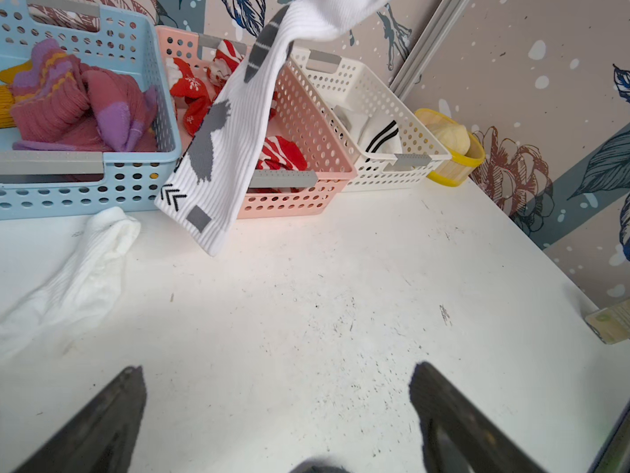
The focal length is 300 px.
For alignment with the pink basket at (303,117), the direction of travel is right.
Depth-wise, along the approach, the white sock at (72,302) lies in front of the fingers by 11.3 centimetres.
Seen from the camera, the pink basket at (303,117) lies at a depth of 46.2 centimetres.
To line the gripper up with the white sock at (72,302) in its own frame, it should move 15.5 centimetres left and 7.9 centimetres down.
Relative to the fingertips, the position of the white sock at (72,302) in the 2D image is higher.
